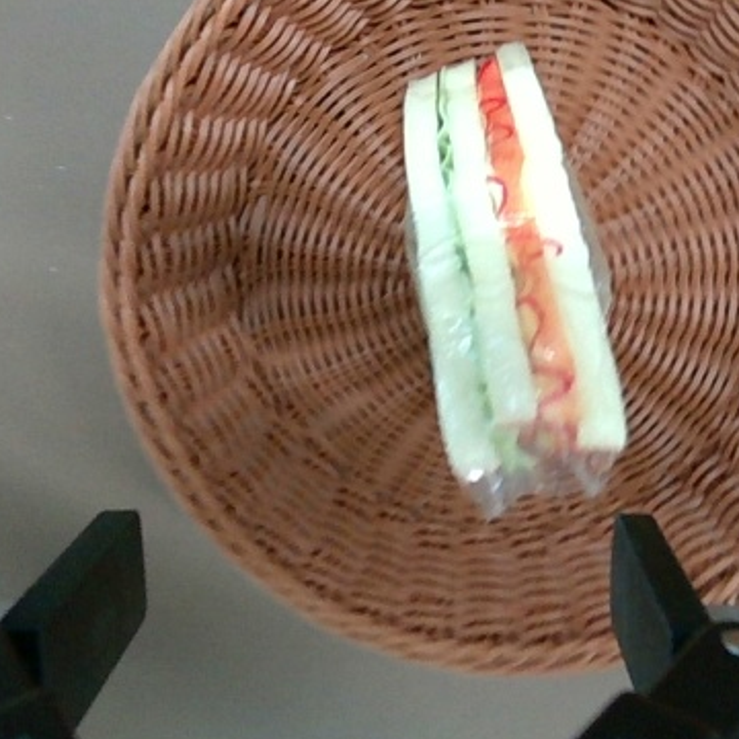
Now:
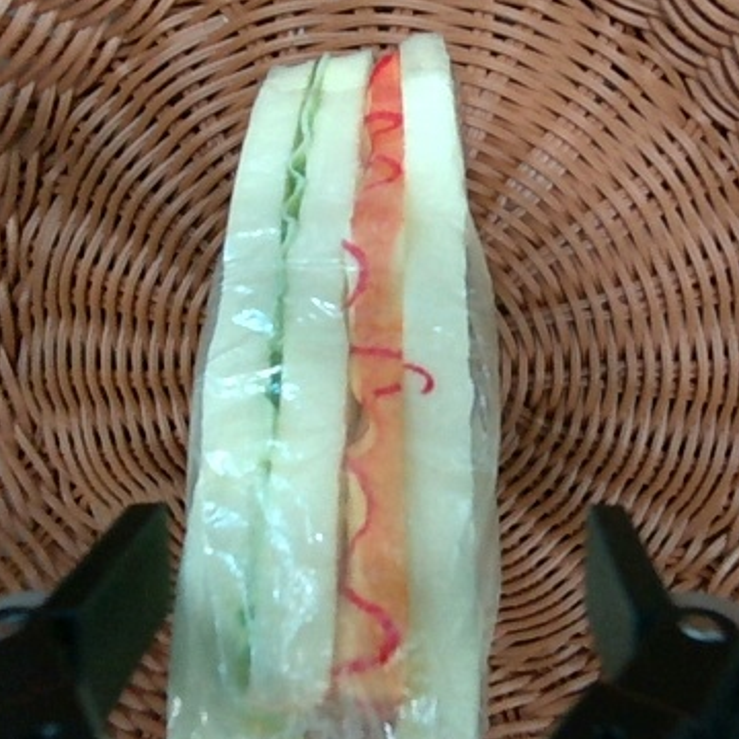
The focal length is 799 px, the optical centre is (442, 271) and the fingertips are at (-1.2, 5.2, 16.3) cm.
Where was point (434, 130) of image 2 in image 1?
[531, 102]
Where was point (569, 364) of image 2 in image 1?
[637, 257]
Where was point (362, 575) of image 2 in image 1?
[542, 354]
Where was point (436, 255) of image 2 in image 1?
[548, 175]
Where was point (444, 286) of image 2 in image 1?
[557, 192]
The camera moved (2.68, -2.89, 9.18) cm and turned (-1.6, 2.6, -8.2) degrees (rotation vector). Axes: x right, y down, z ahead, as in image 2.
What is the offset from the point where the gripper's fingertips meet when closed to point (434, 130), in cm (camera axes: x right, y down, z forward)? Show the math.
Same point in image 1: (531, 102)
Lens distortion: small
Corrected for the turn = (531, 102) rotated by (1.6, -2.6, 8.2) degrees = (520, 91)
Parallax in x = 520 - 434 = 86 px
Pixels from centre = 520 - 442 = 78 px
Depth = (focal length * move right - pixels from centre * move ahead) / parallax = (799 * 2.68 - 78 * 9.18) / 86 = (2141.32 - 716.04) / 86 = 1425.28 / 86 = 16.6 cm
Right of the camera = (x - centre x) * depth / focal length = (434 - 442) * 16.6 / 799 = -0.2 cm
Down from the camera = (y - centre y) * depth / focal length = (130 - 271) * 16.6 / 799 = -2.9 cm
From the fingertips = (right, down, depth) - fingertips = (-0.2, -2.9, 16.6) - (-1.2, 5.2, 16.3) = (1.0, -8.1, 0.3) cm
If I closed now, would that point be between the fingertips? no
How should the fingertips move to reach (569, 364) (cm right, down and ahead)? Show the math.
Same point in image 1: (637, 257)
Lens distortion: small
Corrected for the turn = (637, 257) rotated by (1.6, -2.6, 8.2) degrees = (601, 260)
Parallax in y = 260 - 364 = -104 px
Pixels from centre = 260 - 271 = -11 px
Depth = (focal length * move down - pixels from centre * move ahead) / parallax = (799 * (-2.89) - (-11) * 9.18) / (-104) = (-2309.11 - (-100.98)) / (-104) = -2208.13 / (-104) = 21.2 cm
Right of the camera = (x - centre x) * depth / focal length = (569 - 442) * 21.2 / 799 = 3.4 cm
Down from the camera = (y - centre y) * depth / focal length = (364 - 271) * 21.2 / 799 = 2.5 cm
From the fingertips = (right, down, depth) - fingertips = (3.4, 2.5, 21.2) - (-1.2, 5.2, 16.3) = (4.6, -2.7, 4.9) cm
If I closed now, would that point be between the fingertips? no
